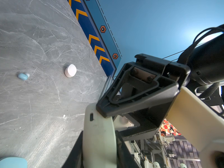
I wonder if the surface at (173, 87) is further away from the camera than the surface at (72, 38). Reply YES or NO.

NO

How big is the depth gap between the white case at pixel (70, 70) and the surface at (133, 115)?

22.7 cm

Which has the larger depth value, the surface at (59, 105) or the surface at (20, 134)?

the surface at (59, 105)

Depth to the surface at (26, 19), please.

28.0 cm

